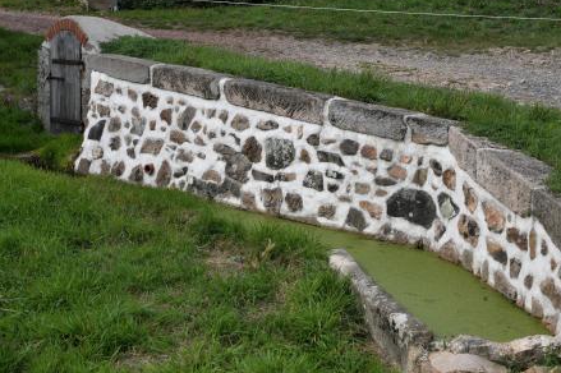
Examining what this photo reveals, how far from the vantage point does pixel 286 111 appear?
20.9 ft

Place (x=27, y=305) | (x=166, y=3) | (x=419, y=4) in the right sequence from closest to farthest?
1. (x=27, y=305)
2. (x=419, y=4)
3. (x=166, y=3)

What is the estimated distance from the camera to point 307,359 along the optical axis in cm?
346

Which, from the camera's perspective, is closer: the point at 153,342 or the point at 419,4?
the point at 153,342

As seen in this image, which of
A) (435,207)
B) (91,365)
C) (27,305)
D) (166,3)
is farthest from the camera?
(166,3)

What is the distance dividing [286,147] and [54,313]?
113 inches

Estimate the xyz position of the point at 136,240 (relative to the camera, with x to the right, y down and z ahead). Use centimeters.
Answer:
(-94, 35, 517)

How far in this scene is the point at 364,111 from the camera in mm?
5843

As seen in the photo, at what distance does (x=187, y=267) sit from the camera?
465cm

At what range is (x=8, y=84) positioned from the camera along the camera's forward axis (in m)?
9.62

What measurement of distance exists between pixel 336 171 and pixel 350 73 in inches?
54.2

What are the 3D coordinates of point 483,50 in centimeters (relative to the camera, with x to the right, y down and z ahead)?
(265, -178, 1032)

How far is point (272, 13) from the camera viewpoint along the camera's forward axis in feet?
47.8

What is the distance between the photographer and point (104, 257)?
4.76 metres

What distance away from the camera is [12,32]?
11.5m

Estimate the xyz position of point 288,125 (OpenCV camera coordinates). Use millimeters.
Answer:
(61, -491, 6379)

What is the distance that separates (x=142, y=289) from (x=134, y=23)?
32.3 feet

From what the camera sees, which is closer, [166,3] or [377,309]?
[377,309]

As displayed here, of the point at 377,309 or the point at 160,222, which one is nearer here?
the point at 377,309

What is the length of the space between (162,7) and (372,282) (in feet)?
45.0

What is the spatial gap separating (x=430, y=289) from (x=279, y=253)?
3.06ft

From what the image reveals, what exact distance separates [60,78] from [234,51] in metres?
1.98

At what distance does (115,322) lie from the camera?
3.84 m
